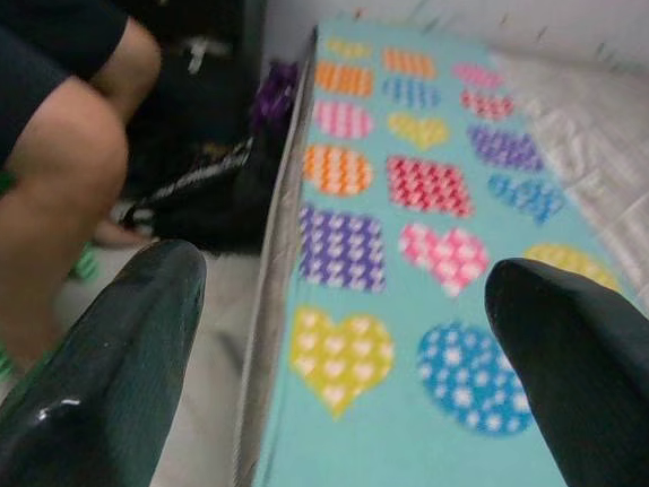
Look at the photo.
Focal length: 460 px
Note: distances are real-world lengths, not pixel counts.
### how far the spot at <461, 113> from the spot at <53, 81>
76 cm

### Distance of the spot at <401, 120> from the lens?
90 cm

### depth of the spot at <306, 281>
55 cm

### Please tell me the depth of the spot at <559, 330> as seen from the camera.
8 cm

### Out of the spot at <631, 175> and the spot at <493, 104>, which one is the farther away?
The spot at <493, 104>

